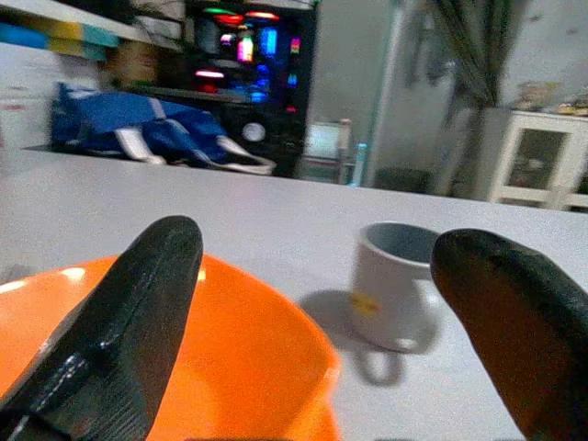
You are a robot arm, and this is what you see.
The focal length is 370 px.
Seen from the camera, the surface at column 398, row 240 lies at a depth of 32.7 centimeters.
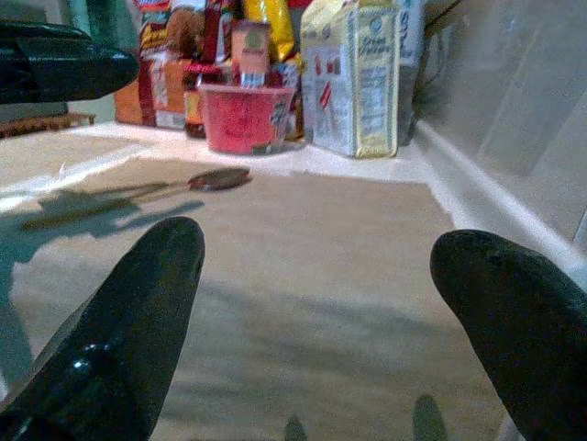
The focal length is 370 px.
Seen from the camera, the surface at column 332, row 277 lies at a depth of 20.4 centimeters.
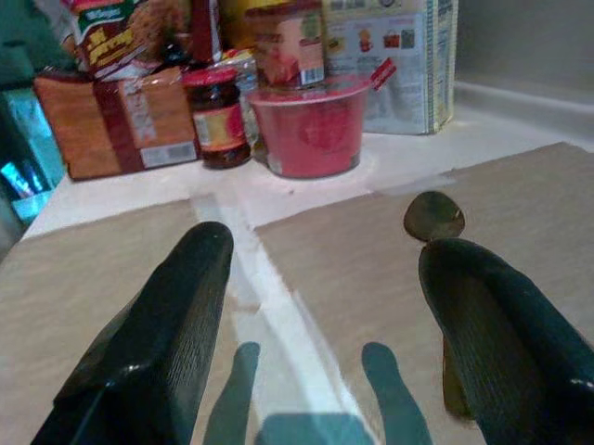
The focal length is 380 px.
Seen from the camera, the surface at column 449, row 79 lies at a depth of 46.6 centimeters.
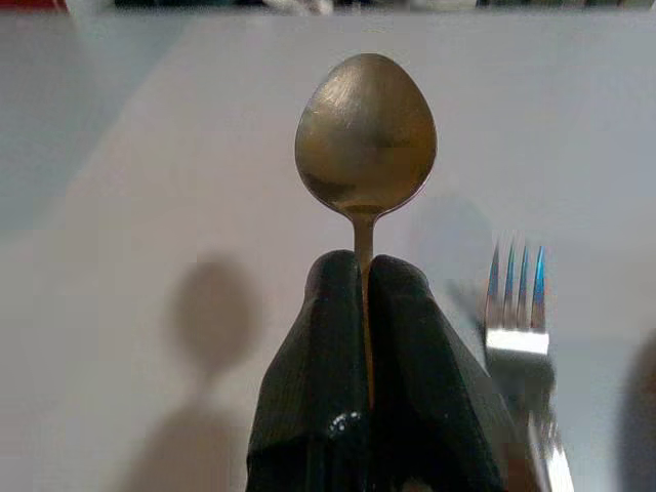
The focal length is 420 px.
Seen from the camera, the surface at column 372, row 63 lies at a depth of 13.1 centimeters.
